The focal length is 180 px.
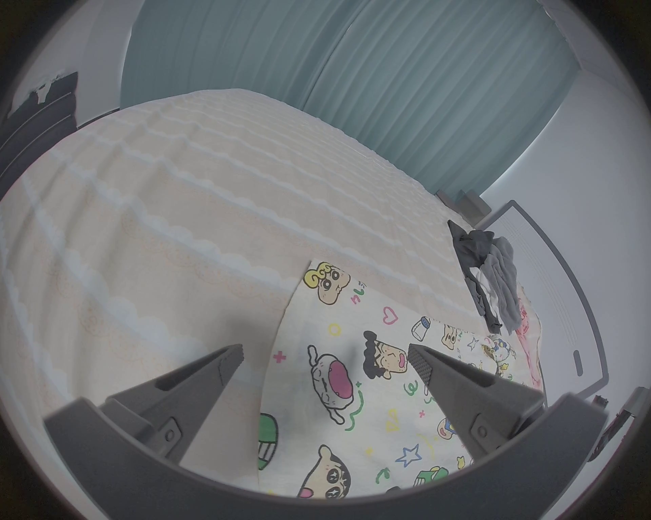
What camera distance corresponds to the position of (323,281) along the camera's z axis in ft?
0.520

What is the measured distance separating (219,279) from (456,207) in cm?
182.9

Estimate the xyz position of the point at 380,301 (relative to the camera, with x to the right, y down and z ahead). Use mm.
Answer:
(61, 44, 184)

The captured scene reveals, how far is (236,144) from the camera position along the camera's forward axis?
0.250 metres

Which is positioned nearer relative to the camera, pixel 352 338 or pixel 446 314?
pixel 352 338

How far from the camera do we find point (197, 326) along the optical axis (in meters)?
0.096

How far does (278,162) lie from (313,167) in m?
0.077

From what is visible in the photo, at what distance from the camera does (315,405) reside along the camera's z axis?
93mm

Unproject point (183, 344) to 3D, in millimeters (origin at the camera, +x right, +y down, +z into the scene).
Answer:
(-89, 52, 85)

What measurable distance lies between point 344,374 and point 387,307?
0.302 feet

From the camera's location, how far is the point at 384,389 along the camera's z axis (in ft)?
0.409

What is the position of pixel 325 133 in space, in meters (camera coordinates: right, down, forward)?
(0.002, -0.491, 0.589)

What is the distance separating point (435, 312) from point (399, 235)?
0.524 ft

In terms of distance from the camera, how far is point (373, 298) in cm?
18.2

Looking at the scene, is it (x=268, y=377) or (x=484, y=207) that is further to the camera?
(x=484, y=207)

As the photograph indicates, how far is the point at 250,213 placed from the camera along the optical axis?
6.98 inches

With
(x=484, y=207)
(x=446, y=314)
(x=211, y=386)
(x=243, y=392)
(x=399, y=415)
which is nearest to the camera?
(x=211, y=386)

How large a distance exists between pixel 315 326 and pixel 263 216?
0.128 metres

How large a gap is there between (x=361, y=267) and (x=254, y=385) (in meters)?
0.165

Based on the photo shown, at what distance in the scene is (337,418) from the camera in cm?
9.3

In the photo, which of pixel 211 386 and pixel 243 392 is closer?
pixel 211 386

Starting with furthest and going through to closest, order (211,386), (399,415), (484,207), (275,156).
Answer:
(484,207)
(275,156)
(399,415)
(211,386)

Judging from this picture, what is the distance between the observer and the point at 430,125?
929 mm
